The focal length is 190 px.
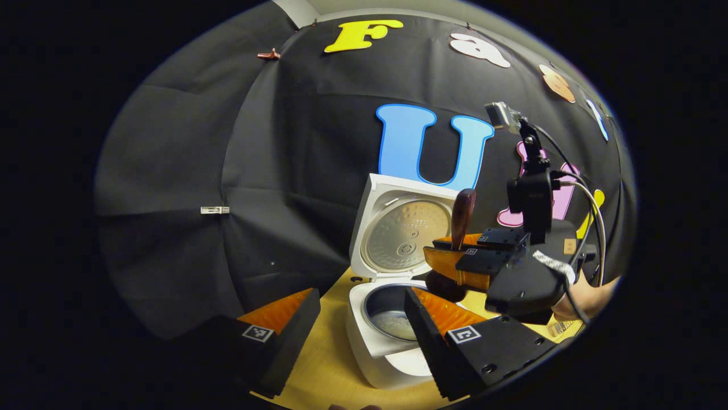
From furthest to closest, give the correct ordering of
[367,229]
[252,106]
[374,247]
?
[252,106] → [374,247] → [367,229]

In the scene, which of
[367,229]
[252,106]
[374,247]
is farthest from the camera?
[252,106]

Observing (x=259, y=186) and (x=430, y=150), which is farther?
(x=259, y=186)

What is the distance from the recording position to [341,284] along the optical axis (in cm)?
58.6

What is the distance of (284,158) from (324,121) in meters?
0.193

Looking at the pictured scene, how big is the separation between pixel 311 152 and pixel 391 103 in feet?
0.966

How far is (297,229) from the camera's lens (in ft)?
2.059

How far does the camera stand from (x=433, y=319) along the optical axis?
87 millimetres

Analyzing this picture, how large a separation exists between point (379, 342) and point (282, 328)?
21.3 centimetres

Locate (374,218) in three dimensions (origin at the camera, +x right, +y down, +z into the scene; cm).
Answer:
(1.8, 1.9, 30.8)

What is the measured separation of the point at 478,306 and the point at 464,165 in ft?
1.851

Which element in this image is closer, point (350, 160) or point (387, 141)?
point (387, 141)

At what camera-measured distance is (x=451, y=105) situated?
15.30 inches

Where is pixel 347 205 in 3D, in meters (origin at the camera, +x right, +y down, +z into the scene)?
(-0.053, -0.012, 0.567)

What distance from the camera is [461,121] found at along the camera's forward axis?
395mm

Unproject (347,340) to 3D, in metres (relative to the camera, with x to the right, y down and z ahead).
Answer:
(-0.040, 0.353, 0.326)

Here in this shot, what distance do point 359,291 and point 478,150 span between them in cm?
50.5

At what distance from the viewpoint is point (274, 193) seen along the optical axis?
1.889 ft

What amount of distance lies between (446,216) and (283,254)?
584mm

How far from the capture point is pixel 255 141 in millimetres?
479

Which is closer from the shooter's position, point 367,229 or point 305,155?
point 367,229

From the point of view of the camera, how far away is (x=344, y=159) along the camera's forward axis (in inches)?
20.33

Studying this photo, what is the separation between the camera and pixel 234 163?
447 mm
